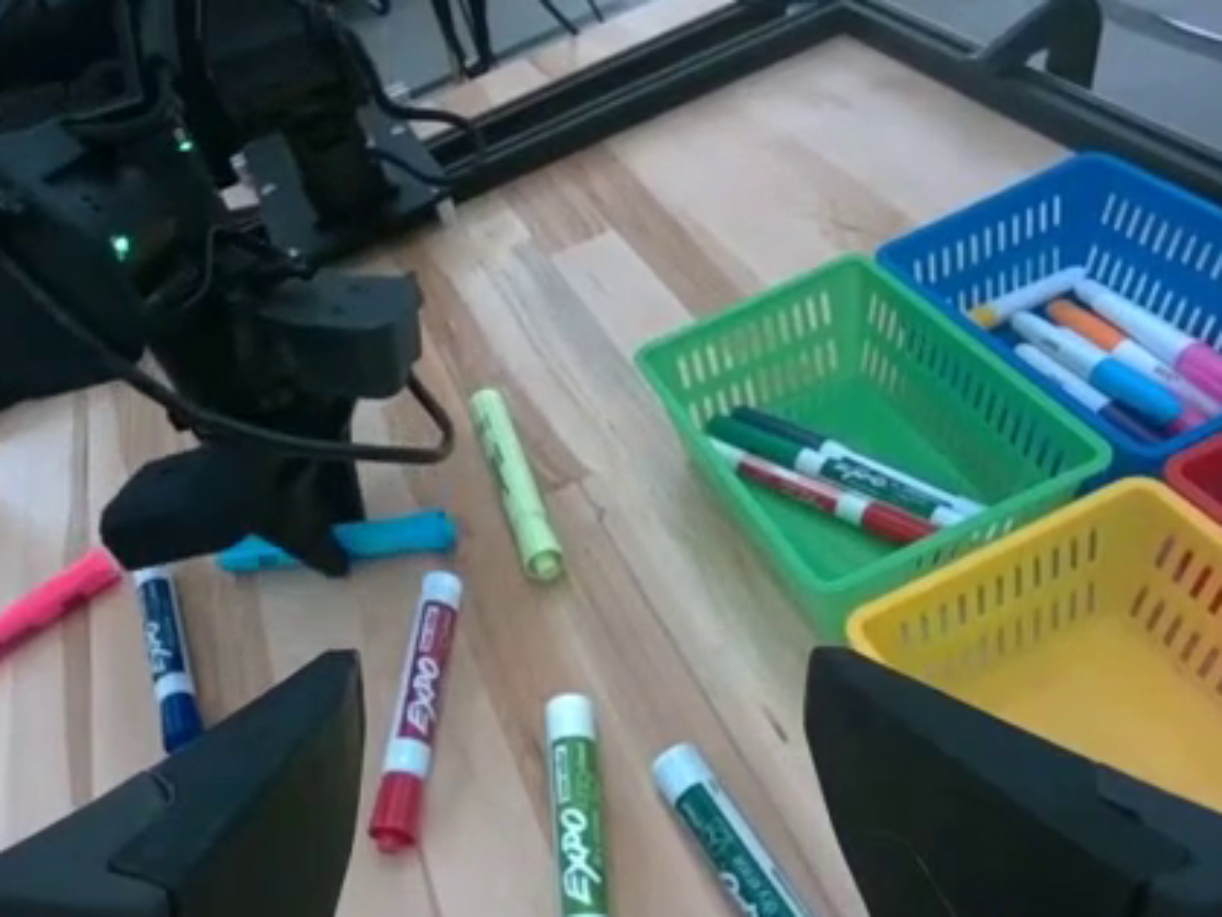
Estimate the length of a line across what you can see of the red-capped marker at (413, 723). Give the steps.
Real span ≈ 11.9 cm
Endpoints: (390, 852), (441, 572)
Apparent span = √((441 − 390)² + (852 − 572)²) = 285 px
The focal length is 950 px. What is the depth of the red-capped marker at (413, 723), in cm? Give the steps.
Depth = focal length × real span / apparent span = 950 × 11.9 / 285 = 39.7 cm
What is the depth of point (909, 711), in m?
0.09
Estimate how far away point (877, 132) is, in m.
0.57
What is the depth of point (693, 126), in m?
0.63
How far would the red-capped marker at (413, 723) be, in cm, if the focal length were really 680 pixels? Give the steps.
Depth = focal length × real span / apparent span = 680 × 11.9 / 285 = 28.4 cm
